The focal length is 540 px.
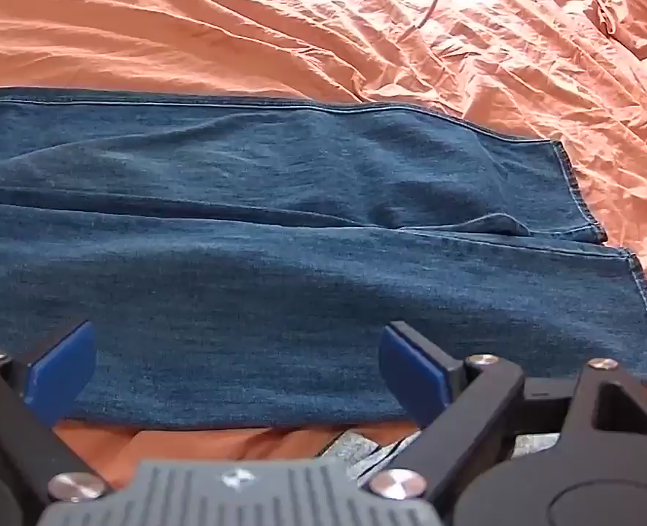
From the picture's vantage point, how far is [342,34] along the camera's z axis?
0.716m

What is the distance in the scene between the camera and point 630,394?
0.260 feet

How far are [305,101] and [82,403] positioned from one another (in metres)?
0.421

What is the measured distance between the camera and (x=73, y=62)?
0.594m

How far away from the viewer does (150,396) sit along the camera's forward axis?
35.1cm

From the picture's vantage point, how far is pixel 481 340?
0.410 meters

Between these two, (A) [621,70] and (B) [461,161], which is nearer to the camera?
(B) [461,161]

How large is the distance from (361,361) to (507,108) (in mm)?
436

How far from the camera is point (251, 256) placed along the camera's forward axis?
40.9cm

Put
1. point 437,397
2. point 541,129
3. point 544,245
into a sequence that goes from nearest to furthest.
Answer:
point 437,397 → point 544,245 → point 541,129

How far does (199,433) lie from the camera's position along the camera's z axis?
0.343m

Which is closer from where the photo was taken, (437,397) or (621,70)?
(437,397)

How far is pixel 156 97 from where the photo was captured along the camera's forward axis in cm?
57.8

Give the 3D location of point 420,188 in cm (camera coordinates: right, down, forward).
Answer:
(9.6, -7.1, 52.6)

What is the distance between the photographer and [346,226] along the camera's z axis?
49.4 cm

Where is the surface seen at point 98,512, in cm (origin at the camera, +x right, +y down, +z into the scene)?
(-2.4, 2.8, 5.2)

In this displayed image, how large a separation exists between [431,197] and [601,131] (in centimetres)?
32.5

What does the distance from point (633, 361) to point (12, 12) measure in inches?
35.69

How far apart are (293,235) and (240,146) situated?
159 mm

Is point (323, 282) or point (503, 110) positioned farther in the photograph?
point (503, 110)

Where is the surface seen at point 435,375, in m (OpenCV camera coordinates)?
(0.022, 0.022, 0.102)

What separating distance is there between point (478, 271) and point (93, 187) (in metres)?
0.357

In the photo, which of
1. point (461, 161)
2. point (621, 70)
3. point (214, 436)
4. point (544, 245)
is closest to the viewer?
point (214, 436)
